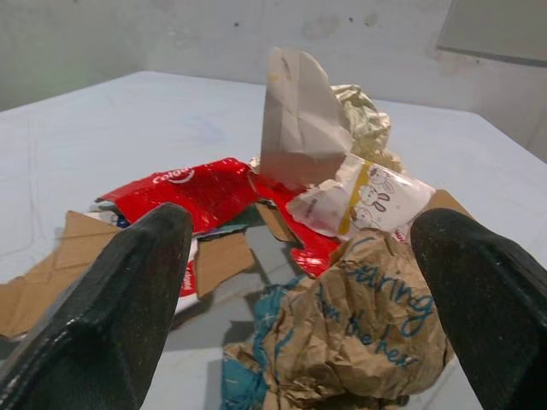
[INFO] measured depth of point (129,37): 85.2 cm
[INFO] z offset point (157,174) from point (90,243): 5.1 cm
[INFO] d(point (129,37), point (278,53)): 78.2 cm
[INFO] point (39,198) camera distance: 28.7 cm
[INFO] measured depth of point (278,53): 23.2 cm
